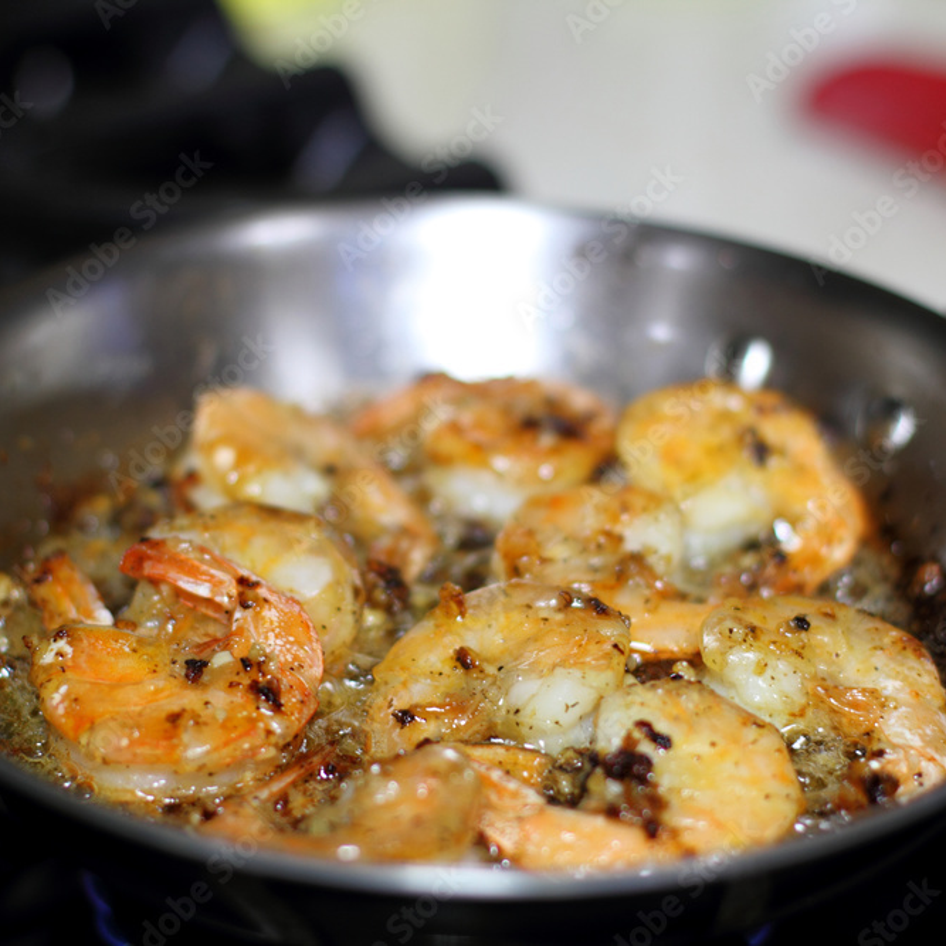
Prompt: Tell me the distance between the camera and the shrimp at [651, 786].
Options: 15 centimeters | 28 centimeters | 8 centimeters
Response: 28 centimeters

Prompt: From this vantage point, how far off is the cooked shrimp at [180, 678]?
Options: 30 centimeters | 48 centimeters
Response: 30 centimeters

Prompt: Find which of point [271, 436] and the red silicone spatula at [945, 107] lies farther from the camera.
Options: the red silicone spatula at [945, 107] | point [271, 436]
Response: the red silicone spatula at [945, 107]

Prompt: Work out how far point [223, 165] is from the camera's viewpoint.
Options: 104 centimeters | 14 centimeters | 27 centimeters | 53 centimeters
Response: 53 centimeters

Prompt: What depth would a depth sensor at the camera report for point [826, 709]?
Options: 21 centimeters | 31 centimeters
Response: 31 centimeters

Prompt: The red silicone spatula at [945, 107] to the shrimp at [651, 786], how far?
Options: 259 centimeters | 136 centimeters | 38 centimeters | 72 centimeters
Response: 38 centimeters

Prompt: does the camera sit more than 29 centimeters from point [898, 213]
Options: Yes | No
Response: Yes

Prompt: What is the true 3D distance from point [898, 213] to the cooked shrimp at [180, 678]?
Options: 17 centimeters | 9 centimeters | 34 centimeters | 67 centimeters
Response: 34 centimeters

